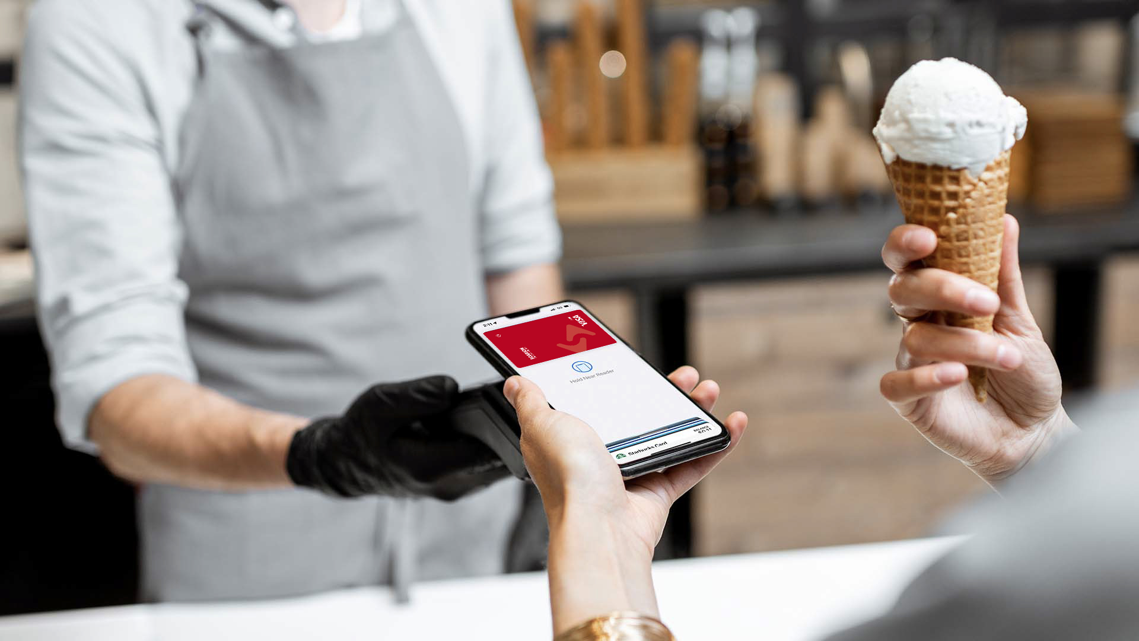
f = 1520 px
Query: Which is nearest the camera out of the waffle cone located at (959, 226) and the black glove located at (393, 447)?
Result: waffle cone
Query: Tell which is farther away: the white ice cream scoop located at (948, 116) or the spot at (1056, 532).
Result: white ice cream scoop located at (948, 116)
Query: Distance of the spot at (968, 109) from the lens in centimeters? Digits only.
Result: 72.5
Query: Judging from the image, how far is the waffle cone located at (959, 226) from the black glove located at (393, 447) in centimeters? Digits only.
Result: 35.0
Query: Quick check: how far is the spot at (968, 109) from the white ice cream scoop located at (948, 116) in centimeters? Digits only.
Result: 1.0
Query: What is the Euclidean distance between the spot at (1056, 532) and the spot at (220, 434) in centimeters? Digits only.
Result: 60.4
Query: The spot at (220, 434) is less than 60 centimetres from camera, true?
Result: nope
